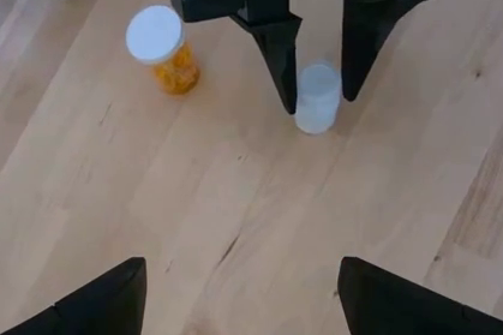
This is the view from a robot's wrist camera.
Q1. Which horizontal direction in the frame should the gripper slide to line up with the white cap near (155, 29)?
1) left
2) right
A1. 1)

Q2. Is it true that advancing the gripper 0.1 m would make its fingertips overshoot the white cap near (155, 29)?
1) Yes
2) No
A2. 2)

